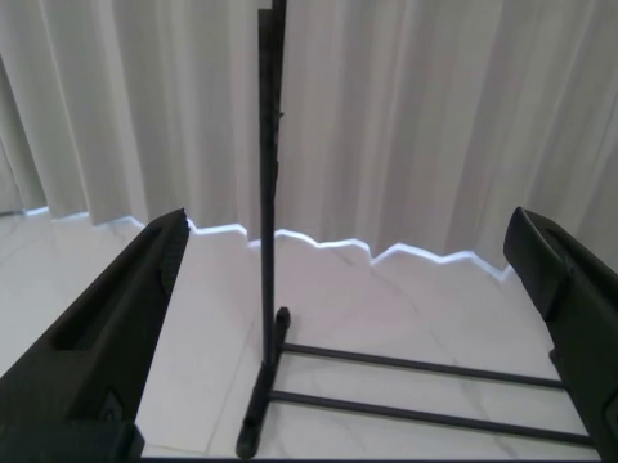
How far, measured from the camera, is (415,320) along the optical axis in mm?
1150

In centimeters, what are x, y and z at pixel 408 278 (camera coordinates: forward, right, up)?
(131.0, 31.3, -14.8)

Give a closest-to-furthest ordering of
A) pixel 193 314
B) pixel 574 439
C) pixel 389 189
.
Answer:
1. pixel 574 439
2. pixel 193 314
3. pixel 389 189

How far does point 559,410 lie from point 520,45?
0.907m

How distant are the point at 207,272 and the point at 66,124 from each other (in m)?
0.652

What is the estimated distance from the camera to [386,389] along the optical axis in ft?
3.089

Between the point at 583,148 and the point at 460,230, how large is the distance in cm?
42.0

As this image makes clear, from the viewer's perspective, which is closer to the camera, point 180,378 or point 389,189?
point 180,378

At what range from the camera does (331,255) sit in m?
1.400

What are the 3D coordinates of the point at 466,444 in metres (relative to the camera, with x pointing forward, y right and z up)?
(0.834, 0.319, -0.431)

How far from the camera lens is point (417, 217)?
138.5 centimetres

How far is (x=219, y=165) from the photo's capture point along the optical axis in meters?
1.372

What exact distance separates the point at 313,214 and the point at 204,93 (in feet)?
1.685

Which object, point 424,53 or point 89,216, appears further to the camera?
point 89,216

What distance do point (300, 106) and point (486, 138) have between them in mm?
553

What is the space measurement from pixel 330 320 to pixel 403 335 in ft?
0.647

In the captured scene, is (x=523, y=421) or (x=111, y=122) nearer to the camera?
(x=523, y=421)

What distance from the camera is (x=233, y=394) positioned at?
0.915 metres

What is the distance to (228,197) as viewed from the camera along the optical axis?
142.5cm

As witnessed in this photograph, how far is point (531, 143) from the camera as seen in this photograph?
46.89 inches

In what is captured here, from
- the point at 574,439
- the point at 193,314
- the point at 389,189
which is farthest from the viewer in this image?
the point at 389,189

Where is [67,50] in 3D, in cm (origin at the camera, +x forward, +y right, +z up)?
(120.1, -69.3, 52.0)

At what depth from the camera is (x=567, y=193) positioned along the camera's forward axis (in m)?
1.244
